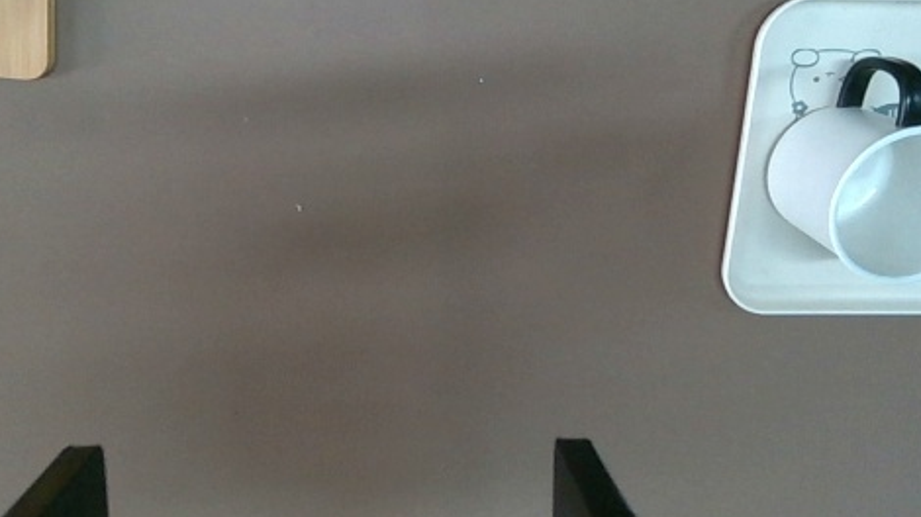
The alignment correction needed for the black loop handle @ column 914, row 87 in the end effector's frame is 30.8 cm to the right and 8.7 cm up.
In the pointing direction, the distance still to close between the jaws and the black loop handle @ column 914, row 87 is 26.6 cm.
